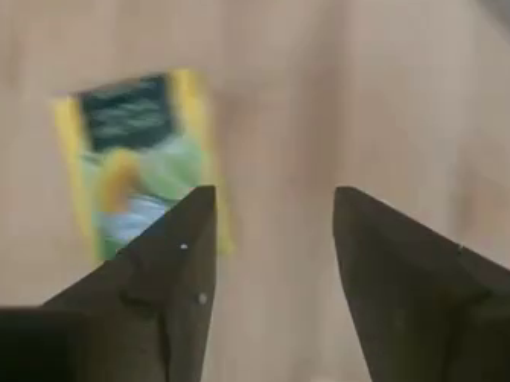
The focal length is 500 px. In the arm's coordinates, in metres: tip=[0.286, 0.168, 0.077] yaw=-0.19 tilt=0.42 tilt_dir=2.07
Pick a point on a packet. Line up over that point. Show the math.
Packet: pixel (137, 157)
Where the gripper would land: (321, 163)
Offset right in the picture ≈ -0.076 m
Offset up in the picture ≈ 0.001 m
Picture right, in the arm's axes = (cos(yaw), sin(yaw)) = (cos(-0.19), sin(-0.19)) = (0.982, -0.189)
Picture up, in the arm's axes = (-sin(yaw), cos(yaw)) = (0.189, 0.982)
Move = offset right × picture right + offset up × picture up = -0.076 × (0.982, -0.189) + 0.001 × (0.189, 0.982) = (-0.074, 0.015) m
Target = tip + move = (0.286, 0.168) + (-0.074, 0.015) = (0.212, 0.183) m
Distance to move = √((-0.074)² + 0.015²) = 0.076 m
Lined up before moving (within 0.02 m)? 0.076 ≥ 0.02, so no
